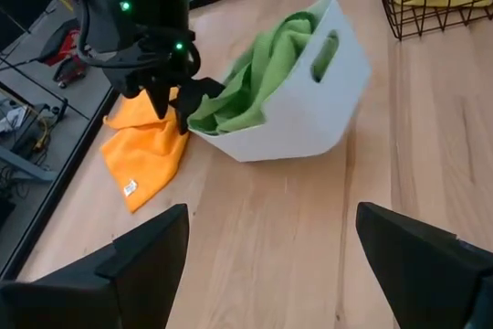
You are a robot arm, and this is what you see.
**How far ahead of the fingertips, in the direction they point, is the cloth at (x=227, y=113) in centimeters? Round it. Reply in plain English.**
The along-axis distance from the fingertips to the cloth at (x=227, y=113) works out to 24 cm.

**How far ahead of the fingertips, in the direction they point, is the white bin at (x=309, y=109) in centimeters? Round it. Reply in plain English.**
The along-axis distance from the fingertips to the white bin at (x=309, y=109) works out to 17 cm.

**How far ahead of the fingertips, in the direction they point, is the orange towel at (x=142, y=151) in centimeters? Round it. Reply in plain English.**
The along-axis distance from the fingertips to the orange towel at (x=142, y=151) works out to 37 cm.

**lateral delta fingertips to the cloth at (x=227, y=113)
Use centimeters. Round it. Reply in plain English.**
Taken left-right from the claw, the cloth at (x=227, y=113) is located 3 cm to the left.

**The white bin at (x=309, y=109) — how much sideways and how much up or down to line up in centimeters? Round it. Reply in plain English.**
To point right at the white bin at (x=309, y=109), I need to shift 5 cm to the right and 1 cm up.

**side-to-side offset of the orange towel at (x=142, y=151) from fingertips
Use centimeters. Round it. Reply in plain English.**
The side offset from the fingertips to the orange towel at (x=142, y=151) works out to 18 cm to the left.

